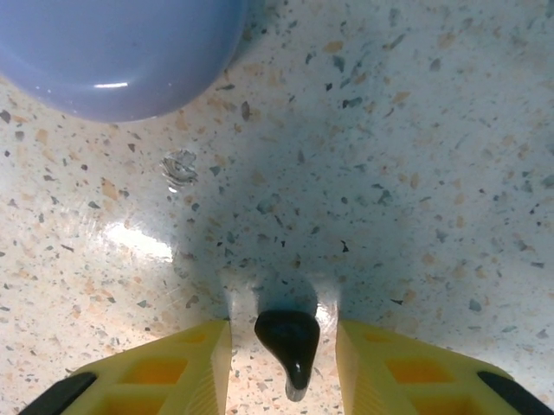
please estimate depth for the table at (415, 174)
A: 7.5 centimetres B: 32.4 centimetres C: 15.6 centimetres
A: 7.5 centimetres
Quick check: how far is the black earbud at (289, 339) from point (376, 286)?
2.6 centimetres
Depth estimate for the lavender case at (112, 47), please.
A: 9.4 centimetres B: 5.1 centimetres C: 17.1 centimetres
B: 5.1 centimetres
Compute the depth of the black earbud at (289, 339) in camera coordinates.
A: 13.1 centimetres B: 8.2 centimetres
B: 8.2 centimetres
